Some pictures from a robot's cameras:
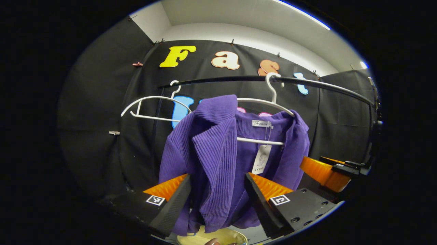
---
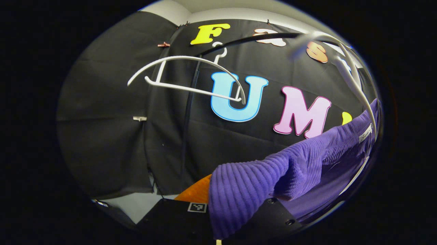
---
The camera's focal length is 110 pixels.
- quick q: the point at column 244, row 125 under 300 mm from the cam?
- no
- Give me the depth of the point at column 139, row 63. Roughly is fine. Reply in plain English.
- The point at column 139, row 63 is at a depth of 546 mm.
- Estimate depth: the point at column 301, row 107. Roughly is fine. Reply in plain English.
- In camera coordinates, the point at column 301, row 107 has a depth of 471 mm.
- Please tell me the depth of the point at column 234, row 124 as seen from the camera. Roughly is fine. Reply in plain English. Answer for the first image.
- The camera sees the point at column 234, row 124 at a depth of 174 mm.
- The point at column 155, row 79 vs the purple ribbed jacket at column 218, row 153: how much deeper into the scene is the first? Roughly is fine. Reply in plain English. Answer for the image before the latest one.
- Subtracting the depth of the purple ribbed jacket at column 218, row 153 from that of the point at column 155, row 79 gives 618 mm.
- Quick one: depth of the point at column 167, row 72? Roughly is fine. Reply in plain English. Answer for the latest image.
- The point at column 167, row 72 sits 723 mm from the camera.
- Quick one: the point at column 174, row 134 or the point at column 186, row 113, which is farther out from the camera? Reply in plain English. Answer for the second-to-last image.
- Between the point at column 174, row 134 and the point at column 186, row 113, the one that lies farther from the camera is the point at column 186, row 113.
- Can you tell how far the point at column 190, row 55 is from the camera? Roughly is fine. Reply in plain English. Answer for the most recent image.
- The point at column 190, row 55 sits 642 mm from the camera.
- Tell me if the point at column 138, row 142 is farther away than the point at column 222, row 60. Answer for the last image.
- yes
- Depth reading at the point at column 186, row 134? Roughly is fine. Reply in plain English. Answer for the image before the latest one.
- The distance from the camera to the point at column 186, row 134 is 189 mm.
